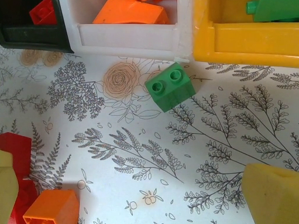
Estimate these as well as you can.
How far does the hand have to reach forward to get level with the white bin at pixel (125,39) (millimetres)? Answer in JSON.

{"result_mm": 126}

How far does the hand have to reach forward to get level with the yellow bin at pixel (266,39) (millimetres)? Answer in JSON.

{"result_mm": 76}

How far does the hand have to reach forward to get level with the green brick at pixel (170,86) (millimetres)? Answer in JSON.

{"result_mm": 88}

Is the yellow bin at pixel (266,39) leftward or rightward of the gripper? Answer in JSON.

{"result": "right"}

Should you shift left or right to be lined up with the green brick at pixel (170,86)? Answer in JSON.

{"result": "right"}

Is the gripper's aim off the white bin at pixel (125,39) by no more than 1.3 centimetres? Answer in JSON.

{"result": false}

